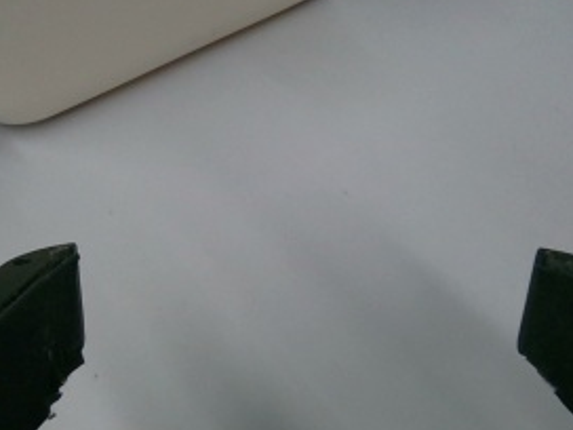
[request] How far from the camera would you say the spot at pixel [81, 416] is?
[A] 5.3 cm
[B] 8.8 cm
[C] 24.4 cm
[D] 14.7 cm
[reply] D
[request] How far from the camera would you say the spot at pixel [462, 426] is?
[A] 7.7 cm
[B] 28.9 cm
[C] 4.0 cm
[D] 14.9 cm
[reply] D
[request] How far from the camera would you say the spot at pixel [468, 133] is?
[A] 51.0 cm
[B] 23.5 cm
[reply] B
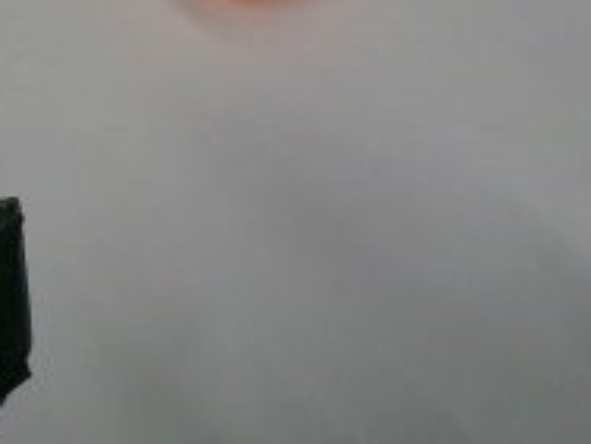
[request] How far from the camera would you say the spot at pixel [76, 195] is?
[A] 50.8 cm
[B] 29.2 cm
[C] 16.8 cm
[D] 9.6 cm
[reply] C
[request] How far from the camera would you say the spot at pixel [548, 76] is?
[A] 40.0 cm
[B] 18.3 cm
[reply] B
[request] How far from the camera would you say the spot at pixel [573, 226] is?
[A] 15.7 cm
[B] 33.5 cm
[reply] A
